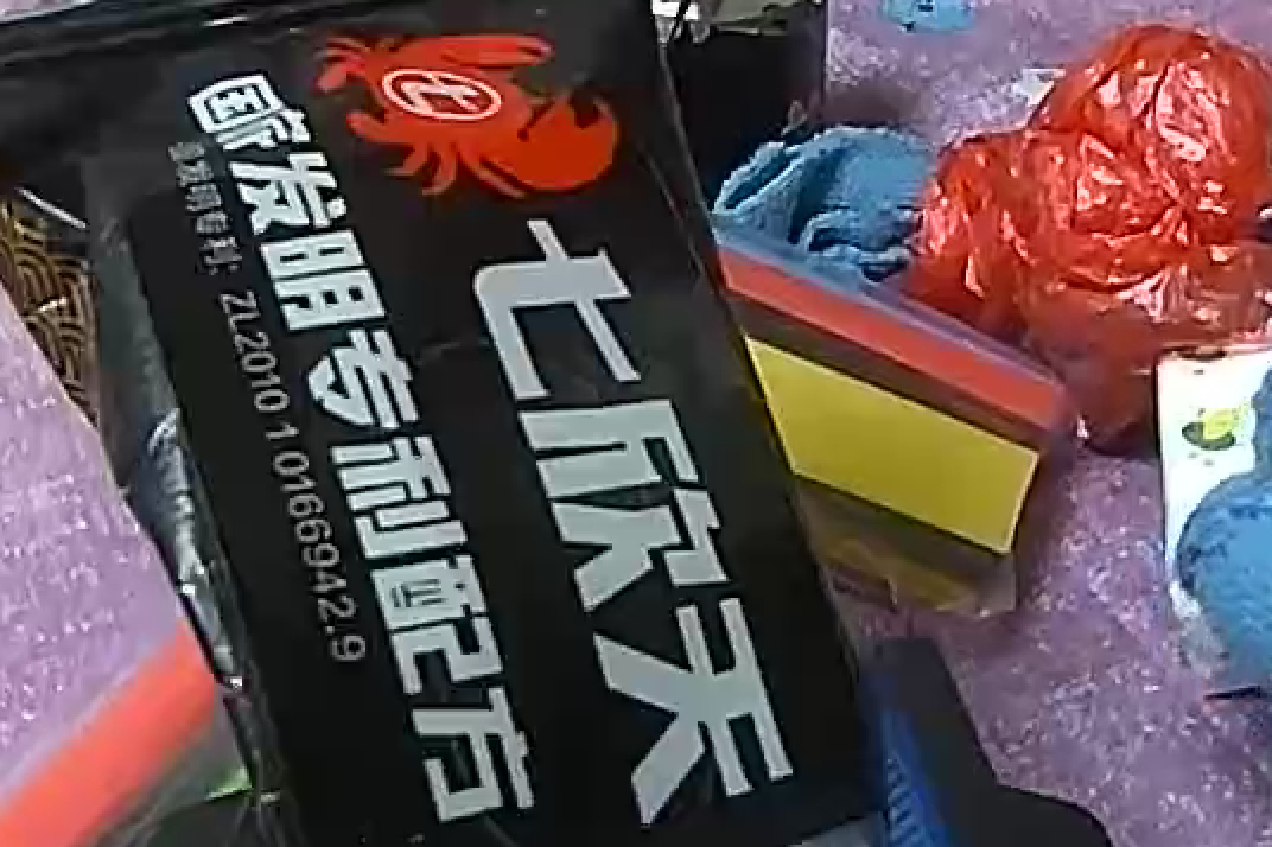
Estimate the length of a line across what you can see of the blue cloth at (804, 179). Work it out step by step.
Real span: about 3.3 cm
Edge pixels: (745, 158), (915, 218)
Span in pixels = sqrt((915 - 745)^2 + (218 - 158)^2) = 180 px
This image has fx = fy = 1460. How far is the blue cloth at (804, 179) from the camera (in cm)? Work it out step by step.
Distance = focal length * real span / span in pixels = 1460 * 3.3 / 180 = 26.8 cm
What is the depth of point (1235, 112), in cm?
22.7
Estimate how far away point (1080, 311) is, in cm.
22.8
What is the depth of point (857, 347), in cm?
22.8
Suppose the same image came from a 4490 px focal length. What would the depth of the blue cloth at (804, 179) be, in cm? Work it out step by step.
Distance = focal length * real span / span in pixels = 4490 * 3.3 / 180 = 82.3 cm
